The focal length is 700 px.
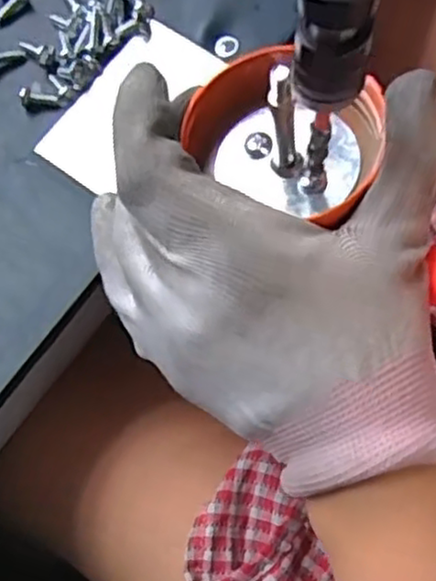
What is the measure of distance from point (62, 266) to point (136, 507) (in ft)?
0.372

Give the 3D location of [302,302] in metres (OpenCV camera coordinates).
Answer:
(0.023, 0.004, 0.199)

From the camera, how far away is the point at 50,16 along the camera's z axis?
0.313m

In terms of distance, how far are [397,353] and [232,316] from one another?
0.051 metres

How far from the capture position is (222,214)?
19.9 centimetres

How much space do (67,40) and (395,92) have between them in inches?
5.85

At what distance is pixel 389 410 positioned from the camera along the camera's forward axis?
0.206 metres

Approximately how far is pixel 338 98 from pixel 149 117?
0.052m

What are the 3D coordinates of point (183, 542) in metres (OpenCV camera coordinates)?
(-0.015, 0.110, 0.294)

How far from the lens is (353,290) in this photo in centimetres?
20.9

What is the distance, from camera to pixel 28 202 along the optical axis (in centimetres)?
28.6

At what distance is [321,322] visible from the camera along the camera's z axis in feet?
0.656

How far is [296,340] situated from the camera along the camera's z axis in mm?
199

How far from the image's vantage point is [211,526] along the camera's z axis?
11.56 inches

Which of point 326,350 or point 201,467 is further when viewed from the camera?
point 201,467

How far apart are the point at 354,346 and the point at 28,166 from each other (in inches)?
6.32

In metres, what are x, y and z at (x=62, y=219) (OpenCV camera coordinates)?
(-0.062, -0.028, 0.283)

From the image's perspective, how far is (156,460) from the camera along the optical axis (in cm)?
30.8

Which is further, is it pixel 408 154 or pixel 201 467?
pixel 201 467

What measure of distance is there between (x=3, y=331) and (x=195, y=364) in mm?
92

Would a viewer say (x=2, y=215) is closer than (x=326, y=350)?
No
